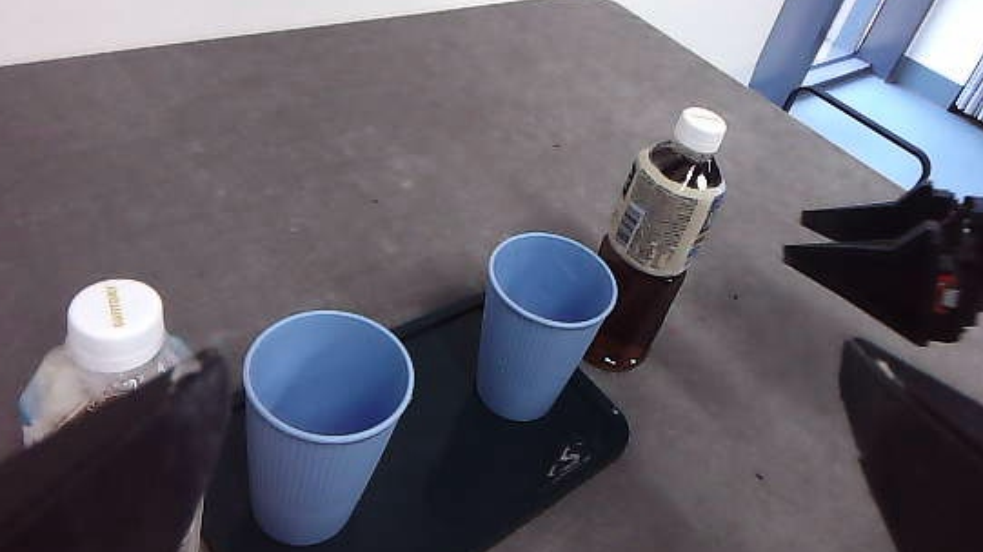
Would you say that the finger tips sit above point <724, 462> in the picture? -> yes
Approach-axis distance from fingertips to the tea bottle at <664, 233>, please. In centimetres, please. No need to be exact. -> 40cm
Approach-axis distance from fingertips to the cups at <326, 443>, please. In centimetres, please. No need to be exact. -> 22cm
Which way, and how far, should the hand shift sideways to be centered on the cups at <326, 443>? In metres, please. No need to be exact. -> 0.10m left
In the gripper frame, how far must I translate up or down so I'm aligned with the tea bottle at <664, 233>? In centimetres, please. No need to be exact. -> 16cm down
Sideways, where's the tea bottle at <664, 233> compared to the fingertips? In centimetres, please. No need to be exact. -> 8cm right
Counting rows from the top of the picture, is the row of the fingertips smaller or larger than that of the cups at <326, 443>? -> smaller
